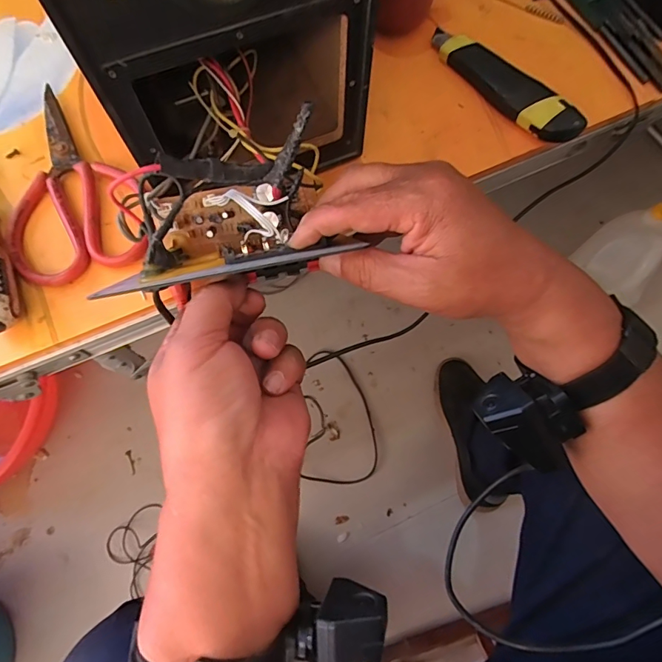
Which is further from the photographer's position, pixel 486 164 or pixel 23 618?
pixel 23 618

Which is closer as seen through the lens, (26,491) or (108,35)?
(108,35)

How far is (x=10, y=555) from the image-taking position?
74.8 centimetres

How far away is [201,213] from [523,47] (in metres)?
0.351

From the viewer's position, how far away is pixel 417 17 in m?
0.398

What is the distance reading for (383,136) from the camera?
1.221ft

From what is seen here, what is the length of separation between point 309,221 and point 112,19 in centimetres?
12.9

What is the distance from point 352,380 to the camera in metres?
0.838

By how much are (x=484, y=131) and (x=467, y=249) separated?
0.215m

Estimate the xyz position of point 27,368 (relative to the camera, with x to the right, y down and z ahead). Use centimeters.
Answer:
(-22.3, 2.8, 31.7)

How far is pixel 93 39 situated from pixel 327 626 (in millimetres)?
291

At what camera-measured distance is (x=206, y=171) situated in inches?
9.06

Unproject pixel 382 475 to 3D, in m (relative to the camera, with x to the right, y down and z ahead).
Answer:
(0.095, 0.267, 0.798)

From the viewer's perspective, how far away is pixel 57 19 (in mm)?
189

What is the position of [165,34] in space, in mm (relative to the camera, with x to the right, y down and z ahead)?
(-83, -149, 217)

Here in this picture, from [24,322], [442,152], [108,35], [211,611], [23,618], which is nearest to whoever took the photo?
[211,611]

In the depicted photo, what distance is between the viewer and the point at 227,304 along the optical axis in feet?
0.745

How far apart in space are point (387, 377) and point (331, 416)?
0.434 feet

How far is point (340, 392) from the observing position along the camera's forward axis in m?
0.838

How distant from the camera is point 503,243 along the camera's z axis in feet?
0.736

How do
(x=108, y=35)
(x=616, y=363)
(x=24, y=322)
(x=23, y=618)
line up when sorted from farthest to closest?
(x=23, y=618) → (x=24, y=322) → (x=616, y=363) → (x=108, y=35)

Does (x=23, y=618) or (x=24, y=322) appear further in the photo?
(x=23, y=618)

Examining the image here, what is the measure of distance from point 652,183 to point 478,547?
0.918 metres
